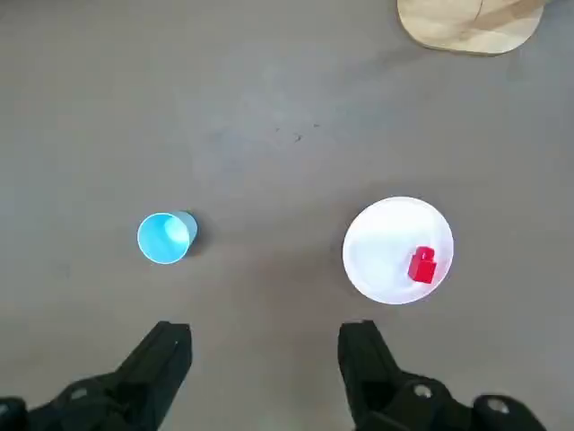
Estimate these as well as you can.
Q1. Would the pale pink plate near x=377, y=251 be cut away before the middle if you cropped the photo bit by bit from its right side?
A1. yes

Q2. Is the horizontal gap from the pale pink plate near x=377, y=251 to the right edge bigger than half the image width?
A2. no

